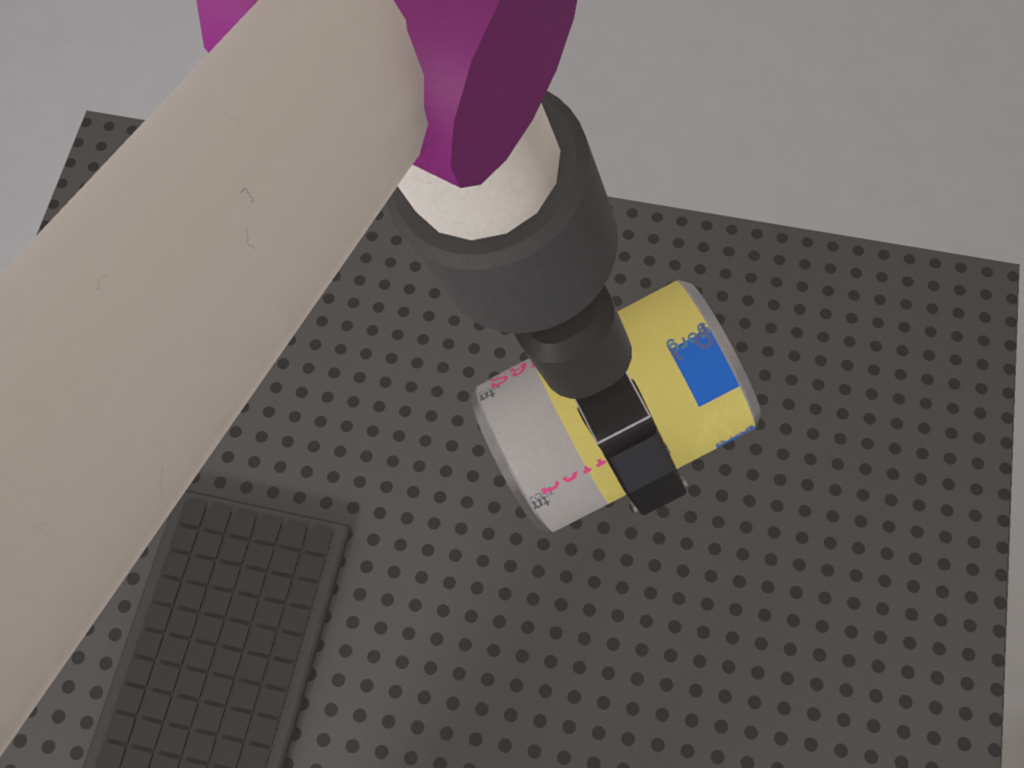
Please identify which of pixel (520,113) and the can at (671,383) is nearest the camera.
Pretty sure it's pixel (520,113).

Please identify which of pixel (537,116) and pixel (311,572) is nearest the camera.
Pretty sure it's pixel (537,116).

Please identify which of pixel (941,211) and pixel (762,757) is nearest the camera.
Pretty sure it's pixel (762,757).

